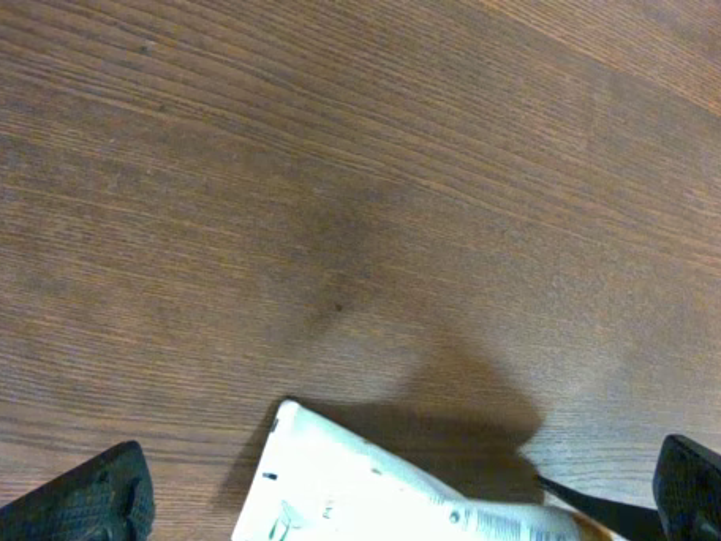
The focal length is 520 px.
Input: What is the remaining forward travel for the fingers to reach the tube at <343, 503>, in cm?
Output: Approx. 12.6 centimeters.
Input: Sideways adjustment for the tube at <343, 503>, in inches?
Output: Left by 1.3 inches.
